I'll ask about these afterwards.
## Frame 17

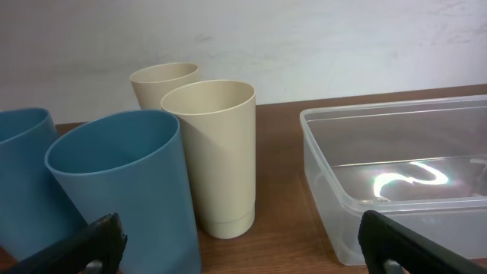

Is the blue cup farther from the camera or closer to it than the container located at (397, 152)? Closer
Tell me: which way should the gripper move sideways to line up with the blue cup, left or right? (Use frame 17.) Left
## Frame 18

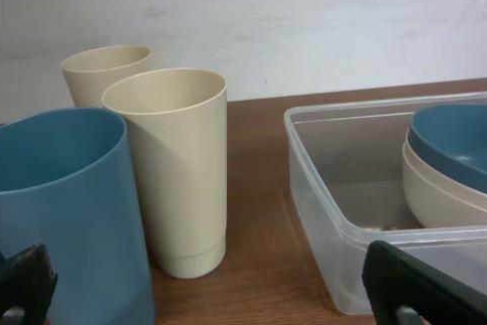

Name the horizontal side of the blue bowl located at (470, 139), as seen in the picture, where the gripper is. Left
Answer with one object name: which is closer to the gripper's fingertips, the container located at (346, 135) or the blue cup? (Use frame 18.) The blue cup
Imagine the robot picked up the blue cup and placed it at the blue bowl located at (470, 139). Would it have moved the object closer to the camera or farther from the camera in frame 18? Farther
